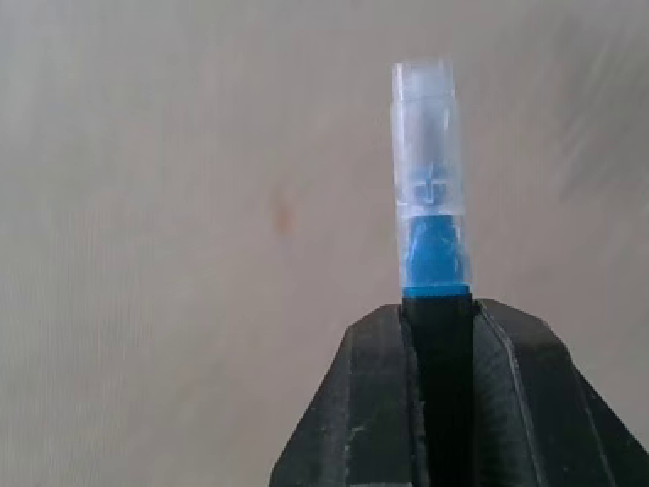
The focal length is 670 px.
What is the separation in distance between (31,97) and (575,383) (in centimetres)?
12.1

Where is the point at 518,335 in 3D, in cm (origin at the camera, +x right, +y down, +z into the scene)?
(2.4, 1.1, 8.0)

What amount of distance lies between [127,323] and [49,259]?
0.063 feet

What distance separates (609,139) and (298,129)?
82 mm

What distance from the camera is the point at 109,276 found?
0.433 ft

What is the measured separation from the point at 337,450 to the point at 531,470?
19mm

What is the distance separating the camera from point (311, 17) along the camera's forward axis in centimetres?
16.3

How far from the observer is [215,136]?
0.147 meters

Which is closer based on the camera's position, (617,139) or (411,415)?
(411,415)

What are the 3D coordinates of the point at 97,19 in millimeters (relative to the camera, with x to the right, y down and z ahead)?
(-49, -48, 151)

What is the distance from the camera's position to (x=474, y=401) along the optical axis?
82 mm

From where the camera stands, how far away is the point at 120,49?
0.491 ft

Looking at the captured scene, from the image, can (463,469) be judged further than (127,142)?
No

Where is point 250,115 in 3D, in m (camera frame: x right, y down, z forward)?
(-0.016, -0.028, 0.151)

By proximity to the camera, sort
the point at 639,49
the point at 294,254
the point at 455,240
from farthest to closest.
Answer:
the point at 639,49, the point at 294,254, the point at 455,240

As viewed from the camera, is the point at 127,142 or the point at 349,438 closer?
the point at 349,438

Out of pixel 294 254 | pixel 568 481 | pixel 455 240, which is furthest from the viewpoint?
pixel 294 254

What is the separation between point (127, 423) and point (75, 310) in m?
0.024

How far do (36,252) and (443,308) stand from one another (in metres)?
0.083

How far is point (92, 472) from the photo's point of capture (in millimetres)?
118

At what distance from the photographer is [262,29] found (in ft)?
0.522

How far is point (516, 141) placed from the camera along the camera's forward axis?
0.164 metres

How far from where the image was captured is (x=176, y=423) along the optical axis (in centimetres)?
12.4
